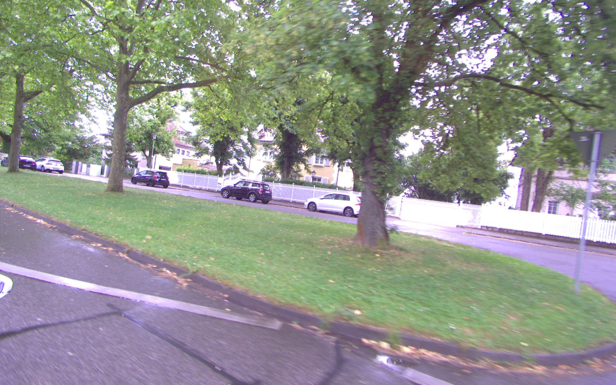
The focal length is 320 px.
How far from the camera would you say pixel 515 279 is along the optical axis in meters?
6.59

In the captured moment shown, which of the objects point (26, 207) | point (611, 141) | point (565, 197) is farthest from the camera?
point (565, 197)

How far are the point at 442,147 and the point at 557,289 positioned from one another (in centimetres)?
728

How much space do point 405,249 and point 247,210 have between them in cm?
768

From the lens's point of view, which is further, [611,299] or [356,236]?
[356,236]

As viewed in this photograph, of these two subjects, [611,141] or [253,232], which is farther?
[253,232]

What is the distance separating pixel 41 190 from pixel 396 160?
1625cm

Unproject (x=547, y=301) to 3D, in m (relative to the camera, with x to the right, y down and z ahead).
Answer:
(4.02, 1.62, 5.35)

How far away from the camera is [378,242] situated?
7661 mm

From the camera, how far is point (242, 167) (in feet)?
122

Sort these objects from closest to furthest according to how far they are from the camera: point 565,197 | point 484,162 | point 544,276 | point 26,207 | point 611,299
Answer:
1. point 611,299
2. point 544,276
3. point 484,162
4. point 26,207
5. point 565,197

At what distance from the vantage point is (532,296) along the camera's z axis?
5.58 metres

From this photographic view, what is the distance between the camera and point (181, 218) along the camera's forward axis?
10.1 m

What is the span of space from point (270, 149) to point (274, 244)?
26.3m

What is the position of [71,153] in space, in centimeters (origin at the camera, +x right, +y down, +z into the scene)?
(-3471, -676, 4623)

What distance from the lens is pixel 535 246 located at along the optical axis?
14.6m

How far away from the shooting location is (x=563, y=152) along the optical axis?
7538mm

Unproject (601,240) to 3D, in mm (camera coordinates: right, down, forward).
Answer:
(16636, 2153, 18030)

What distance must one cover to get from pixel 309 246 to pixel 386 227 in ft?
6.45

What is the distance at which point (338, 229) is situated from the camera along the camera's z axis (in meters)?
11.0

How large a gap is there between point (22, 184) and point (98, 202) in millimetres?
9144

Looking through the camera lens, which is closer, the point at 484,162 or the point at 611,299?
the point at 611,299

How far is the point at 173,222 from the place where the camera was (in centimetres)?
946
